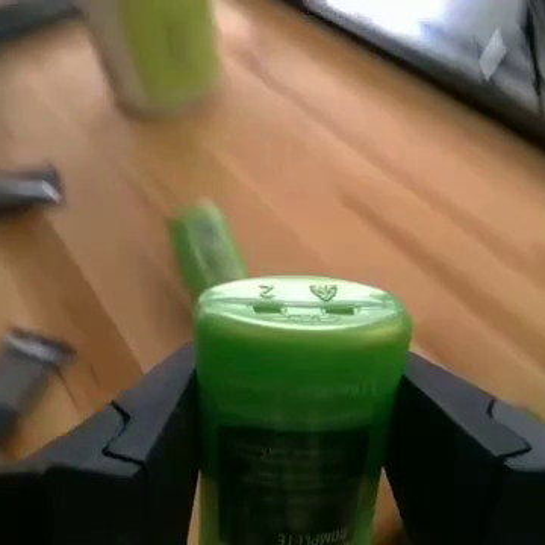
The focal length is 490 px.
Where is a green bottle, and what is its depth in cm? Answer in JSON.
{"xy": [302, 338], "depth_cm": 7.3}
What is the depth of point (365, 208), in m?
0.34
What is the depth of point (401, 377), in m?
0.08
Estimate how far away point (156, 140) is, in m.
0.41
